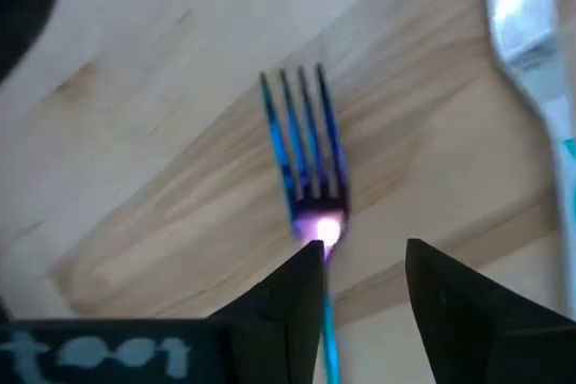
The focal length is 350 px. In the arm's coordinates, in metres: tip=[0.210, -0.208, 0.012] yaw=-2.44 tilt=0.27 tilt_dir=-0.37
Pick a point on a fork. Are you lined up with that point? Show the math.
Fork: at (303, 182)
Spot straight below the gripper: (371, 238)
Offset right in the picture ≈ -0.027 m
Offset up in the picture ≈ 0.021 m
Picture right, in the arm's axes = (cos(yaw), sin(yaw)) = (cos(-2.44), sin(-2.44)) = (-0.764, -0.645)
Picture up, in the arm's axes = (-sin(yaw), cos(yaw)) = (0.645, -0.764)
Move = offset right * picture right + offset up * picture up = -0.027 * (-0.764, -0.645) + 0.021 * (0.645, -0.764) = (0.034, 0.001) m
Target = tip + move = (0.210, -0.208) + (0.034, 0.001) = (0.244, -0.207) m
Length of the move = sqrt(0.034^2 + 0.001^2) = 0.034 m
Lined up (within 0.02 m)? 0.034 >= 0.02, so no
